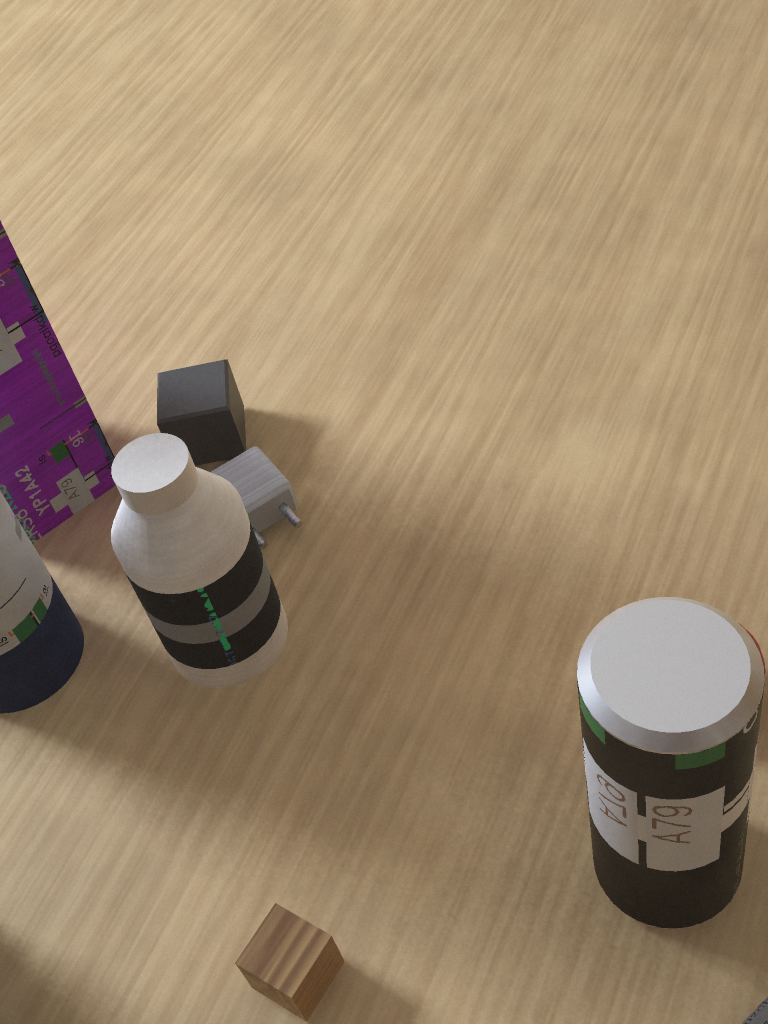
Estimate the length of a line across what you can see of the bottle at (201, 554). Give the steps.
True size: about 5.2 cm
Endpoints: (134, 588), (252, 529)
Size in the image = sqrt((252 - 134)^2 + (588 - 529)^2) = 132 px
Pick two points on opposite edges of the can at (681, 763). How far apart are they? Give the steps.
True size: about 5.0 cm
Endpoints: (584, 763), (754, 763)
Size in the image = 754 - 584 = 170 px
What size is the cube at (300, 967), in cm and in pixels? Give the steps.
True size: about 3.4 cm
Endpoints: (252, 937), (329, 985)
Size in the image = sqrt((329 - 252)^2 + (985 - 937)^2) = 91 px
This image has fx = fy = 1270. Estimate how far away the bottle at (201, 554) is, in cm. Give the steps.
Distance from the camera = focal length * true size / size in the image = 1270 * 5.2 / 132 = 50.0 cm
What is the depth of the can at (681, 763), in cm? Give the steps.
Distance from the camera = focal length * true size / size in the image = 1270 * 5.0 / 170 = 37.4 cm
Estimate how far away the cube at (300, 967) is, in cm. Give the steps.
Distance from the camera = focal length * true size / size in the image = 1270 * 3.4 / 91 = 47.5 cm
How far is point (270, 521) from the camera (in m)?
0.599
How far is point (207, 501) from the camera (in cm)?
48.9
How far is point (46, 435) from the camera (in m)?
0.591
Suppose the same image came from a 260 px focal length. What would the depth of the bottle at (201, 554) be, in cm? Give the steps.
Distance from the camera = focal length * true size / size in the image = 260 * 5.2 / 132 = 10.2 cm
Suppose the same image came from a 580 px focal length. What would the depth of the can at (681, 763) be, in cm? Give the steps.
Distance from the camera = focal length * true size / size in the image = 580 * 5.0 / 170 = 17.1 cm
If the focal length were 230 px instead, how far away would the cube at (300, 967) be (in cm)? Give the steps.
Distance from the camera = focal length * true size / size in the image = 230 * 3.4 / 91 = 8.6 cm
